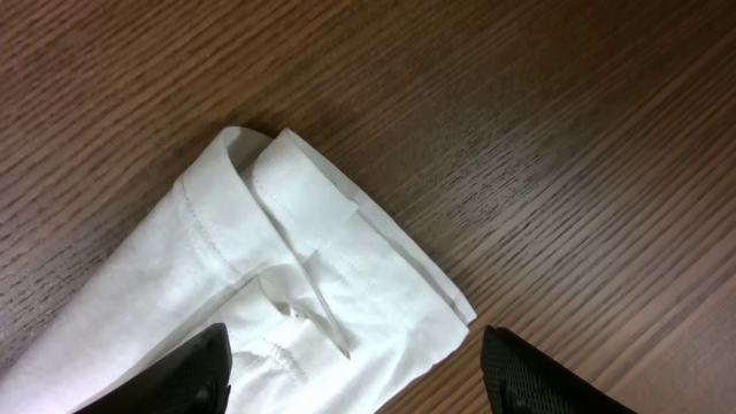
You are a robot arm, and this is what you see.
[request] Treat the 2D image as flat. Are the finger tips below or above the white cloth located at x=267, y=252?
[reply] Below.
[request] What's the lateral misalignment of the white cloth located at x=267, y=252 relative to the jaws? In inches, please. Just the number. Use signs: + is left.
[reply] 1.6
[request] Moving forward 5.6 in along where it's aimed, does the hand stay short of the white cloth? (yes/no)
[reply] No.
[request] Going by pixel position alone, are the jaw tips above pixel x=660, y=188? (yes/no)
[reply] No.
